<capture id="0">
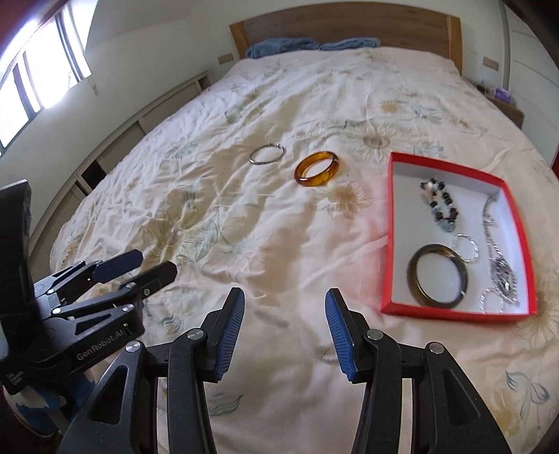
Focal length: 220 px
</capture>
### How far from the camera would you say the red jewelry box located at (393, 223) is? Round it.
19 centimeters.

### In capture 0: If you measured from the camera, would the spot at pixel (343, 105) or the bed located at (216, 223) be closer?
The bed located at (216, 223).

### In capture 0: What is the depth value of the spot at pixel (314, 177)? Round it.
31 centimeters.

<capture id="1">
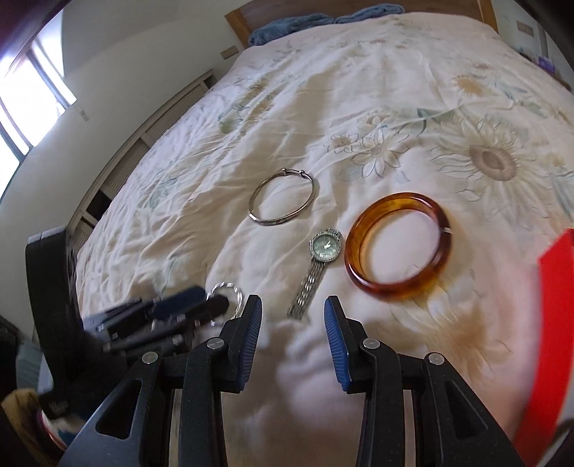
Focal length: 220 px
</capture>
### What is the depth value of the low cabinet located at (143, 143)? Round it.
115 centimeters.

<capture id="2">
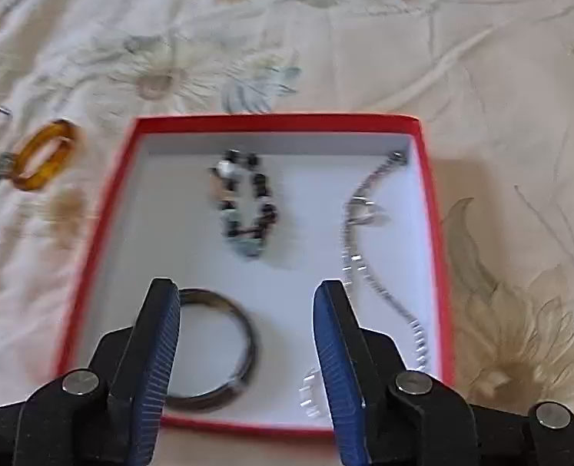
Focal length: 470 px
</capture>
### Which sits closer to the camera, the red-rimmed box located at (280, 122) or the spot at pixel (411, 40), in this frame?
The red-rimmed box located at (280, 122).

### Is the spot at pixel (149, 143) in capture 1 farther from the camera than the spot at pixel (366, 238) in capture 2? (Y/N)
Y.

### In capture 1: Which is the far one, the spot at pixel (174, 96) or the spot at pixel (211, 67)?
The spot at pixel (211, 67).

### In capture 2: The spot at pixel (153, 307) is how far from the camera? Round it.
10 centimeters.

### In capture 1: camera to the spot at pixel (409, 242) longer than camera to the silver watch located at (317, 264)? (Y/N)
N.

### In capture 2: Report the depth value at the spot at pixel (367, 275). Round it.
29 centimeters.

